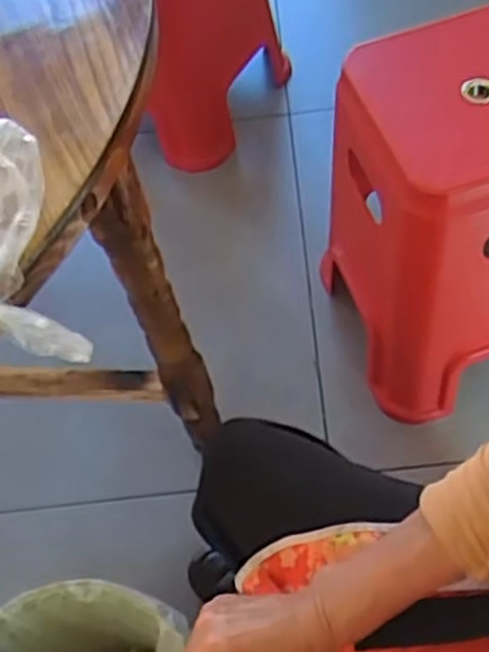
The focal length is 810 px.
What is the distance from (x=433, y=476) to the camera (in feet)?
4.047

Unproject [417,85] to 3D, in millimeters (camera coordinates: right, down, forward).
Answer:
(209, -292, 972)

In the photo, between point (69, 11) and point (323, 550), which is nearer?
point (323, 550)

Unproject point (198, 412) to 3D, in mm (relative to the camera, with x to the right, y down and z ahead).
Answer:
(-65, 121, 1148)

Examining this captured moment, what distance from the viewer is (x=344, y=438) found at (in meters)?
1.262

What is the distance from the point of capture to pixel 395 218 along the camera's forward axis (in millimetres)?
1010

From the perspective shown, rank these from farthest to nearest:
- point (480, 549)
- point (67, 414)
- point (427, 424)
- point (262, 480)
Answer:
point (67, 414)
point (427, 424)
point (262, 480)
point (480, 549)

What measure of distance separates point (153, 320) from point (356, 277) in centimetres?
38.3

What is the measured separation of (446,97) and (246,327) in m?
0.657

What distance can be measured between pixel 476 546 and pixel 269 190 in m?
1.245

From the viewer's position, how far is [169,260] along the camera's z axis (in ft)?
5.046

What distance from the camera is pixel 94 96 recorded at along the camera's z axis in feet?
2.284

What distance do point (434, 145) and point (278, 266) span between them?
683 millimetres

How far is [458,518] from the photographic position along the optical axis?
48.4 centimetres

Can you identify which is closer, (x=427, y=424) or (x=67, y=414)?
(x=427, y=424)

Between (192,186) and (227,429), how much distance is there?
96.0 cm

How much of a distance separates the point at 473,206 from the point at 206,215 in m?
0.769

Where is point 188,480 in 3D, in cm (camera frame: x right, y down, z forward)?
(-8.6, 24.2, 127.2)

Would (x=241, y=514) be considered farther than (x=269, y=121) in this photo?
No

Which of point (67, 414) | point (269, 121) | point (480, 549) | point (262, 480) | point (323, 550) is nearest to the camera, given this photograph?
point (480, 549)

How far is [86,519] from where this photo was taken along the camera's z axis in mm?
1294

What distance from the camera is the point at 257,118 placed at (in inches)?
66.34

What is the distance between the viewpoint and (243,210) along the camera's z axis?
1627 mm
